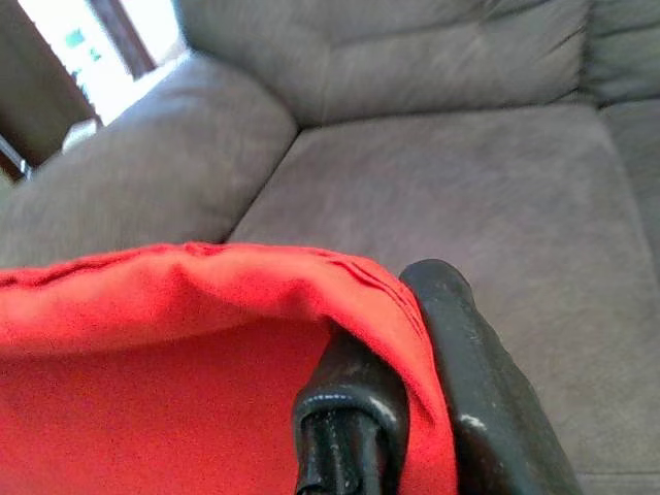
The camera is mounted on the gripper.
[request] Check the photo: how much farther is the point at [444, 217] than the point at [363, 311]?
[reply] 0.399m farther.
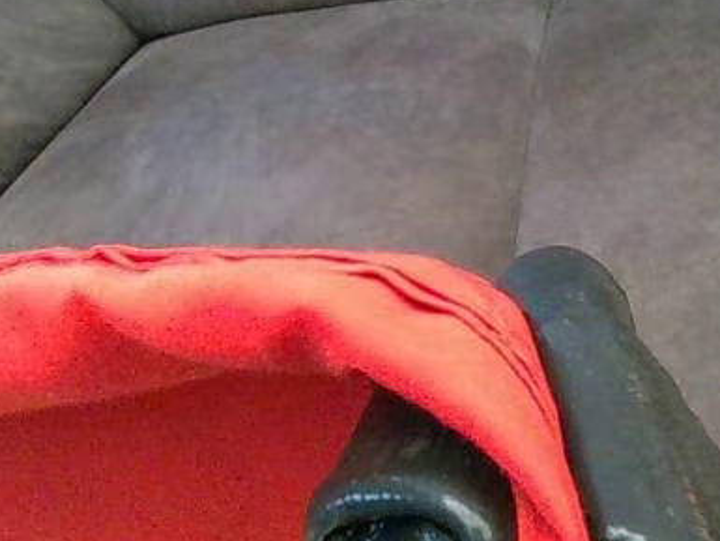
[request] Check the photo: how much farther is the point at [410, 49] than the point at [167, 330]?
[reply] 0.574m farther.
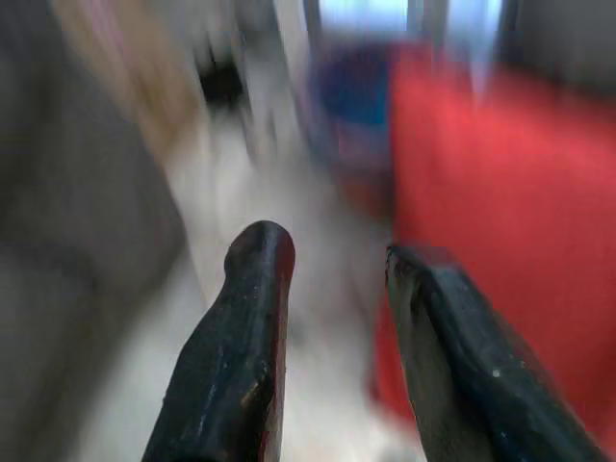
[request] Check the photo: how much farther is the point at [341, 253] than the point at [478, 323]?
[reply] 0.722m farther.
